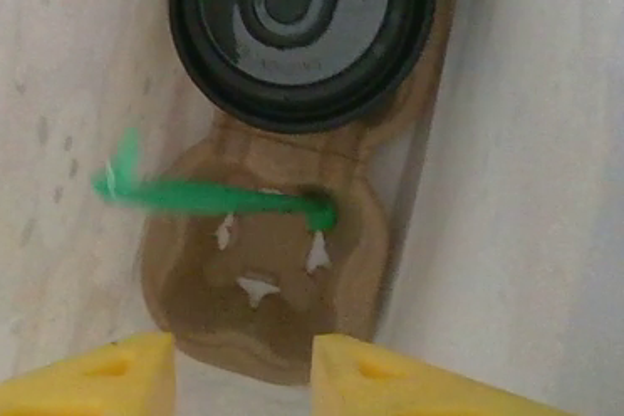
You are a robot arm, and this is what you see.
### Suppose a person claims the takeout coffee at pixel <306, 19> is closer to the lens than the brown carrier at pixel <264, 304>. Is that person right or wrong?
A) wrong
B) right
B

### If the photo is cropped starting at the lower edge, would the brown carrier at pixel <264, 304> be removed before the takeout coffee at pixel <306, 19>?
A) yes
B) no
A

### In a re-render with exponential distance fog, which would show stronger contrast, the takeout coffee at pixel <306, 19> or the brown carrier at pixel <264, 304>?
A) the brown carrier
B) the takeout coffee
B

